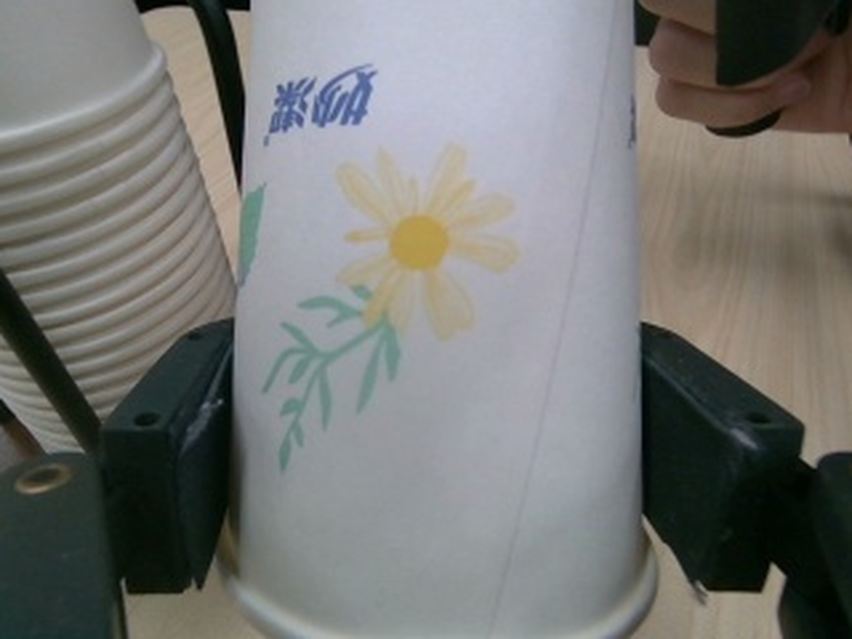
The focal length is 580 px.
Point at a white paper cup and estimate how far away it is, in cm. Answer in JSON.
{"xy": [435, 509], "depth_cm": 5.6}
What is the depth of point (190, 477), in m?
0.06
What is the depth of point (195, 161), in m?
0.14
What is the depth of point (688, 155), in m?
0.32
